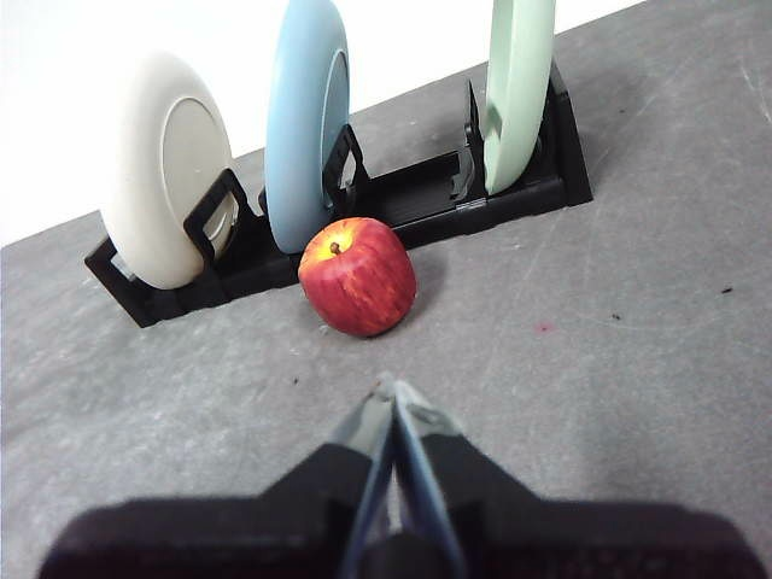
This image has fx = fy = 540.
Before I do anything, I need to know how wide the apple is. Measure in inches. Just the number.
2.6
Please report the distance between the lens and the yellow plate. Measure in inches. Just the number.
15.7
